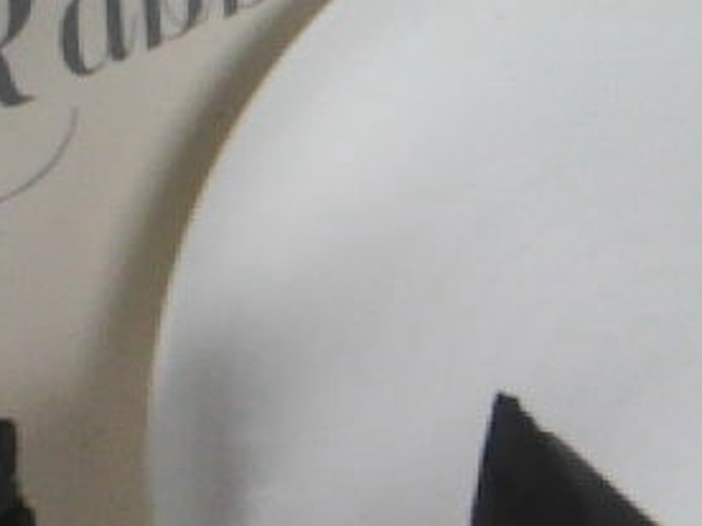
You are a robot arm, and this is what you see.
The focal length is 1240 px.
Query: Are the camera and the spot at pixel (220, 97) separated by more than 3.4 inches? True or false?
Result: True
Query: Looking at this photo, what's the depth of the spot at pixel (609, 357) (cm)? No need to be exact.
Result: 20 centimeters
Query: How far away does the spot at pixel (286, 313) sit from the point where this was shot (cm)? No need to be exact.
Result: 18 centimeters
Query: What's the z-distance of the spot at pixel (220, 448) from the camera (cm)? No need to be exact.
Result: 17 centimeters
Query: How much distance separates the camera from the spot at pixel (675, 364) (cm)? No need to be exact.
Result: 20 centimeters
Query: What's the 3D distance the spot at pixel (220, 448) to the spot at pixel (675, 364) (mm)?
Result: 77 millimeters
